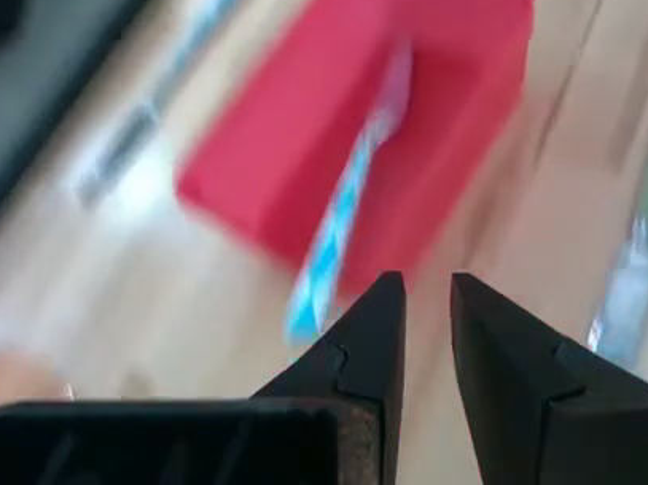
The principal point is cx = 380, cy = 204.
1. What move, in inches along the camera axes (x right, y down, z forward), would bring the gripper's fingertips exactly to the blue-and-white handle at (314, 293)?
(-1.4, 0.7, 3.8)
